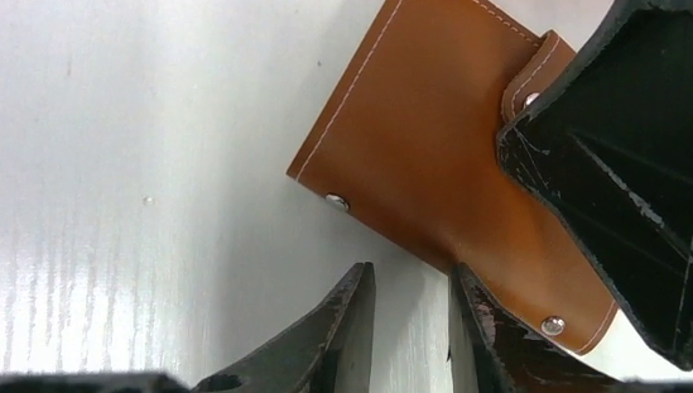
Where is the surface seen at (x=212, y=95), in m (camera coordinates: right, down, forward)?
(-0.035, -0.027, 0.153)

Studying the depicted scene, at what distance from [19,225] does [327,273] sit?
74mm

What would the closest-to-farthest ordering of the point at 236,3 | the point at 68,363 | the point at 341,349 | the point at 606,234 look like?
the point at 341,349 < the point at 606,234 < the point at 68,363 < the point at 236,3

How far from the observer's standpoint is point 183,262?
14.4cm

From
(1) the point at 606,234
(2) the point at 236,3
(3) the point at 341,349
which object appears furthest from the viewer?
(2) the point at 236,3

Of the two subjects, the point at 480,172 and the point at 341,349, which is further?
the point at 480,172

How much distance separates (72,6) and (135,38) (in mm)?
16

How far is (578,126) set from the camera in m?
0.112

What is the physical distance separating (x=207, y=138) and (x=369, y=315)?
0.064 metres

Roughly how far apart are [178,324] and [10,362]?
36 mm

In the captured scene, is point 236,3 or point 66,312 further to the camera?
point 236,3

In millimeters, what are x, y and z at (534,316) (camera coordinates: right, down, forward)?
(55, 35, 153)

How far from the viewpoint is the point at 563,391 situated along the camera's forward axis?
2.49 inches

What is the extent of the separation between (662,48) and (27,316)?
145 millimetres

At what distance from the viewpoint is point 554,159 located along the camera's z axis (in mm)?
124

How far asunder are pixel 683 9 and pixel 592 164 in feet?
0.143

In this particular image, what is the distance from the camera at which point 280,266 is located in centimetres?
14.9

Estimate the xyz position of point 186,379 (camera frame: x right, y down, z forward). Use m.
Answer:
(-0.039, 0.045, 0.140)

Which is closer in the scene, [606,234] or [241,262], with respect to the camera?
[606,234]

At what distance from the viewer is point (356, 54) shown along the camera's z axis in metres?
0.156

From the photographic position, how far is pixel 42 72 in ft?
0.474

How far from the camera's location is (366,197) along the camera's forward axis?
0.500 ft

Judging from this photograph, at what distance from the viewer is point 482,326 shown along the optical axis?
94 mm
